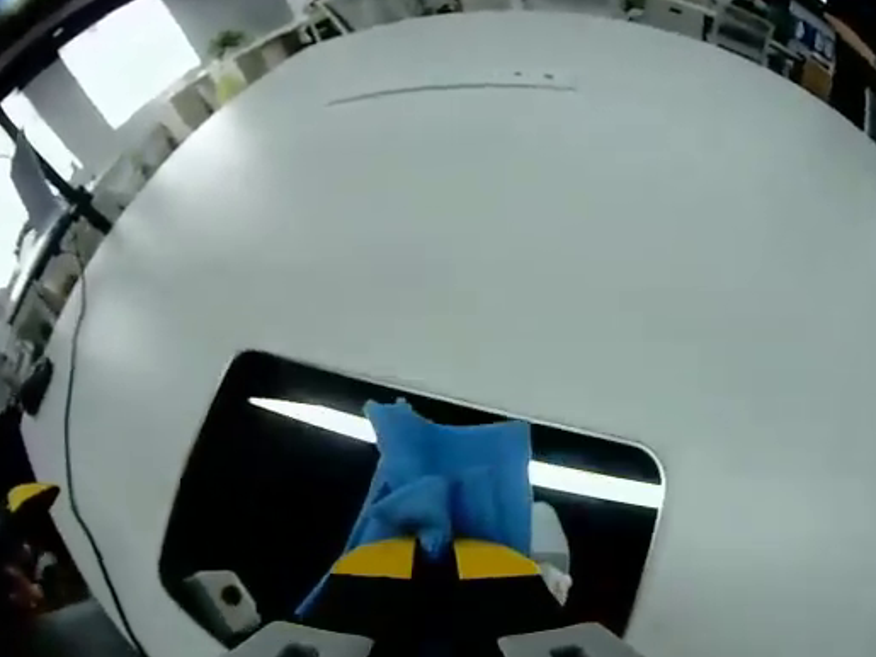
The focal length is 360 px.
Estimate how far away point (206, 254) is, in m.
0.263
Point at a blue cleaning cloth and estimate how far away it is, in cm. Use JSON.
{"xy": [449, 480], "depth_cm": 11.2}
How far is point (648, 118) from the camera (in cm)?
21.2
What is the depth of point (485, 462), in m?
0.118
